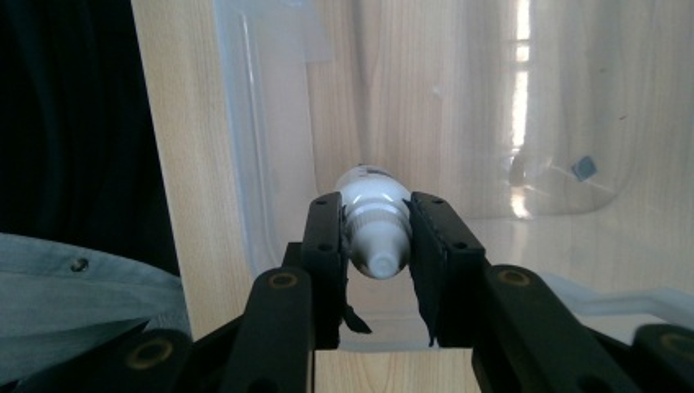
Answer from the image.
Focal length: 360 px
(1) Would you say pixel column 100, row 123 lies more than 20 inches from where the camera is?
1) Yes
2) No
Solution: 2
(2) Check if pixel column 20, row 30 is closer to camera than pixel column 401, row 212.
1) No
2) Yes
Solution: 1
(3) Work out how far pixel column 54, row 349 is from pixel column 100, row 123.
1) 8 inches
2) 15 inches
Solution: 1
(4) Which is more close to camera, pixel column 285, row 123 or pixel column 133, row 69?
1) pixel column 285, row 123
2) pixel column 133, row 69
Solution: 1
